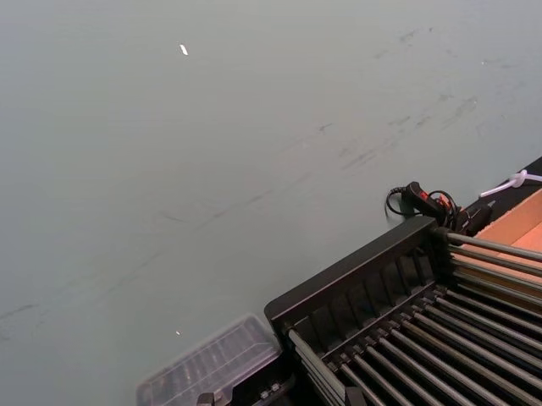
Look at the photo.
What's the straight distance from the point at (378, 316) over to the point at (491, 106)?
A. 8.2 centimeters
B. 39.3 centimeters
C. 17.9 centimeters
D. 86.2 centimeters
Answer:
B.
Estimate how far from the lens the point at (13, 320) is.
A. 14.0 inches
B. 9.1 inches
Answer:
A.
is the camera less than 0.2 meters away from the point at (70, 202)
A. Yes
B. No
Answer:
B.
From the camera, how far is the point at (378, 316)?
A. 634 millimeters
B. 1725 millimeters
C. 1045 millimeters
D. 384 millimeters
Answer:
D.
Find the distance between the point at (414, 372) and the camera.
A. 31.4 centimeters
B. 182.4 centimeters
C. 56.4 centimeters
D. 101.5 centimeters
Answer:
A.
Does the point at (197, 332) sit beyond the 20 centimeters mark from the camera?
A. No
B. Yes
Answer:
B.
